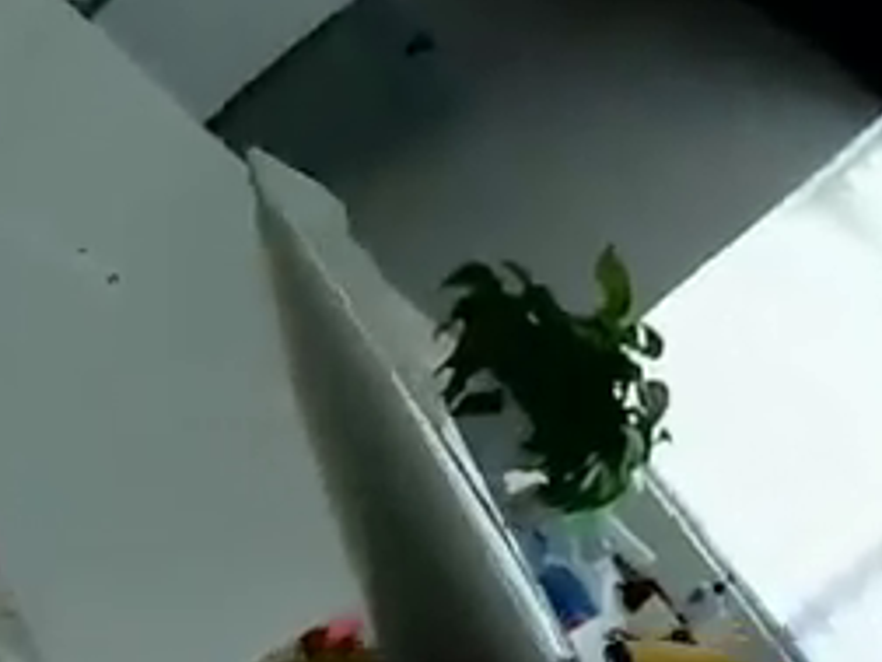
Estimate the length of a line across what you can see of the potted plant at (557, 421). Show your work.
Real size: about 32.0 cm
Edge pixels: (544, 284), (567, 511)
Size in pixels = sqrt((567 - 544)^2 + (511 - 284)^2) = 228 px
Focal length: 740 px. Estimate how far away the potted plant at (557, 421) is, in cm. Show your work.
Depth = focal length * real size / size in pixels = 740 * 32.0 / 228 = 103.9 cm
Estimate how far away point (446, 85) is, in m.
3.464
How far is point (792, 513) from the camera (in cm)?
228.1
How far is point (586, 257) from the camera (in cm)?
287.2
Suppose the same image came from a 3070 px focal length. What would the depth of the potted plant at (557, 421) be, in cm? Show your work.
Depth = focal length * real size / size in pixels = 3070 * 32.0 / 228 = 430.9 cm
